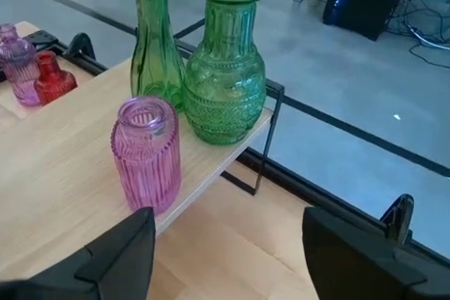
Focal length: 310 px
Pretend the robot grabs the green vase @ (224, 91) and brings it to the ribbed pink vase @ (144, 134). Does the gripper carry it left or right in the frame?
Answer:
left
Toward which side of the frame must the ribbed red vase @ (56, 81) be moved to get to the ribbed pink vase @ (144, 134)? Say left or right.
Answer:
right
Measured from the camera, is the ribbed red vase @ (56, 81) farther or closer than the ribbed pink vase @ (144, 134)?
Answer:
farther
